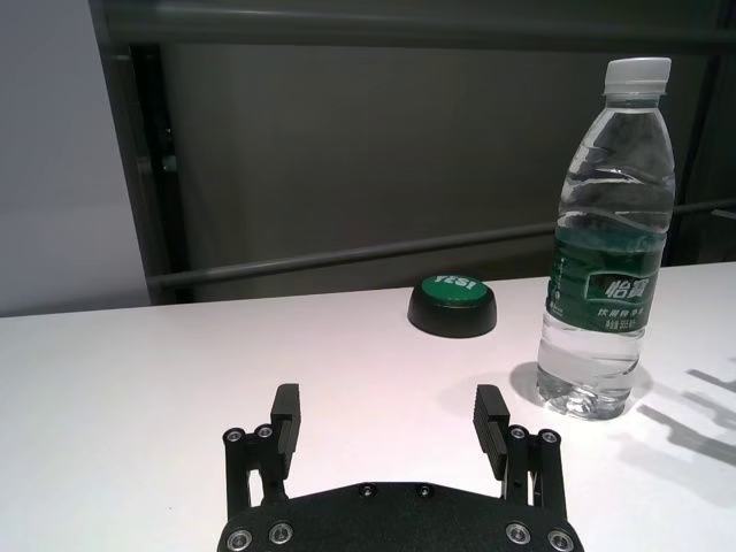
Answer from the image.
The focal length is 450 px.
(1) Figure out whether the surface at (528, 321) or the surface at (169, 237) is nearer the camera.
Solution: The surface at (528, 321)
(2) the surface at (574, 460) or the surface at (332, 68) nearer to camera
Solution: The surface at (574, 460)
(3) Which one is farther, camera-wise: the surface at (58, 193) or the surface at (173, 220)?
Solution: The surface at (173, 220)
(4) distance from camera to the surface at (366, 193)?
Solution: 92.4 centimetres
(5) Work out how far the surface at (332, 68) is from the surface at (58, 193).
Solution: 53.8 centimetres
(6) Q: distance between the surface at (366, 193) and the surface at (528, 321)?
Solution: 55.2 centimetres
